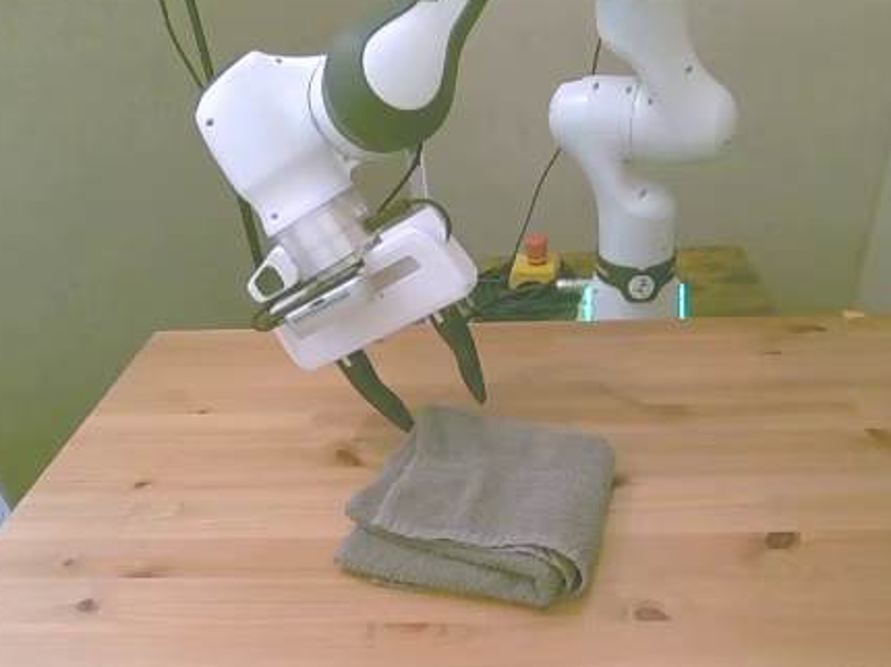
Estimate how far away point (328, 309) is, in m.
0.74
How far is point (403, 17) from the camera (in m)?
0.61
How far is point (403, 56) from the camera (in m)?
0.61
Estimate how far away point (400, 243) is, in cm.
68.8
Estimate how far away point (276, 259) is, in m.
0.70
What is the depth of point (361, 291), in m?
0.72
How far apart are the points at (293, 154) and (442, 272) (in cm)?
15.2
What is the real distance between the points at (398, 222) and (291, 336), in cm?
15.9
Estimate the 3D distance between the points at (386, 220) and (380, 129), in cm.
9.4
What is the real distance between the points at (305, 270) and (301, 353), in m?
0.10
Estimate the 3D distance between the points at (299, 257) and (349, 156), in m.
0.10
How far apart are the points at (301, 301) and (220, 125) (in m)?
0.16
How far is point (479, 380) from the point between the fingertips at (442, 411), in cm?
5.2
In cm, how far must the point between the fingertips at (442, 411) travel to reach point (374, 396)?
6.7
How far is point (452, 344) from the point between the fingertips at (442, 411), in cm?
8.1
